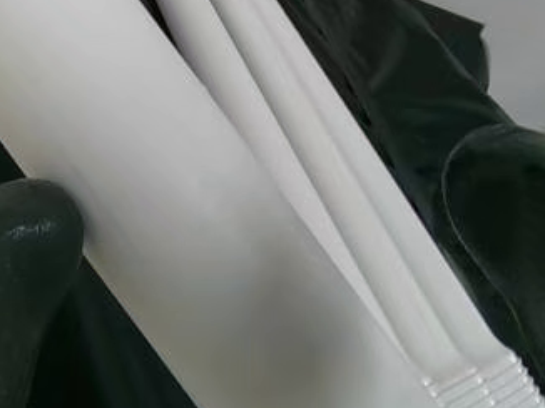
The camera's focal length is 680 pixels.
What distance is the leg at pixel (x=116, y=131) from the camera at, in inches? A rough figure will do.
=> roughly 4 in
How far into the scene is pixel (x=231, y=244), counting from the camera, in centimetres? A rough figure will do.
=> roughly 10 cm
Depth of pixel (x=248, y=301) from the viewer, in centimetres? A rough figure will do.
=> roughly 10 cm
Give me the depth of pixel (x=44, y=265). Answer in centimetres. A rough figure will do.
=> roughly 8 cm
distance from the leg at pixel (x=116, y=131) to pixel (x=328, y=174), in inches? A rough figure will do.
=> roughly 10 in
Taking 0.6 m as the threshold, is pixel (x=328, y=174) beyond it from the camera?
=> no
